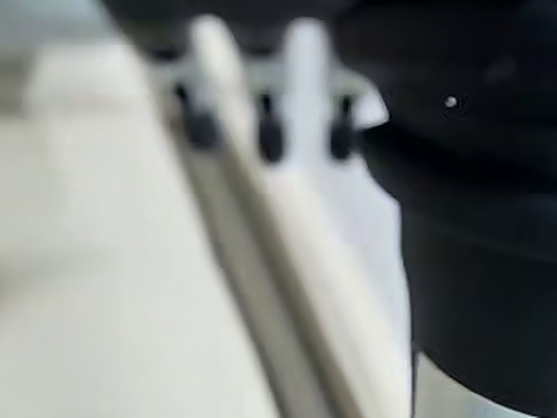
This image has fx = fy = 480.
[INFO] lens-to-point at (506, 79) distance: 67 millimeters
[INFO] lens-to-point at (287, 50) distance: 162 millimeters
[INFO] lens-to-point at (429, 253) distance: 90 millimeters
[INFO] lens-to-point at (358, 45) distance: 82 millimeters
